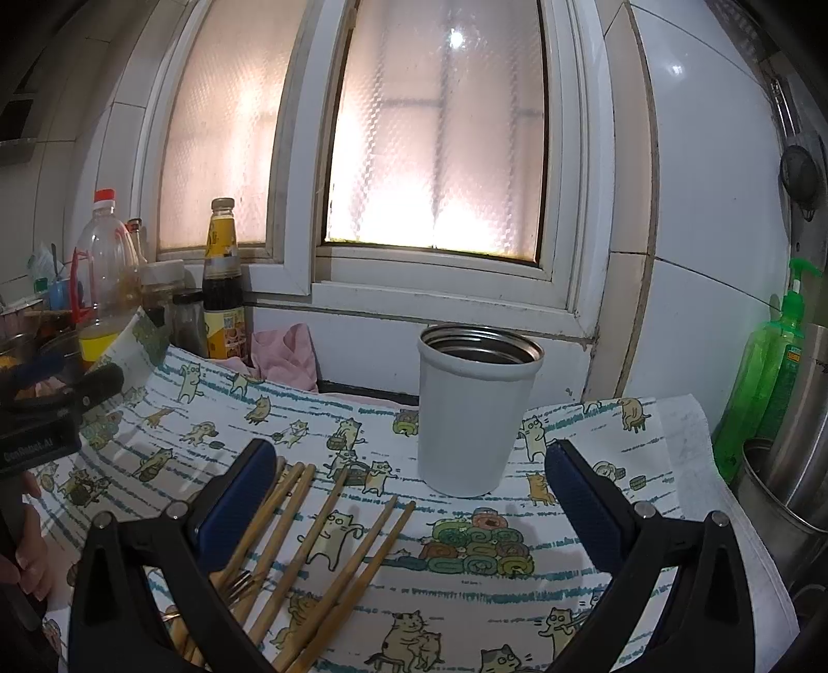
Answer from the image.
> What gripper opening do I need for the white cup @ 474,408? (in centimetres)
7.4 centimetres.
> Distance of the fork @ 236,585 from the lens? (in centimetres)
12.7 centimetres.
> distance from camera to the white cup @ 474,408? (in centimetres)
19.5 centimetres.
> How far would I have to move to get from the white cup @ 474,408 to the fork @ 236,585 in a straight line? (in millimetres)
189 millimetres.
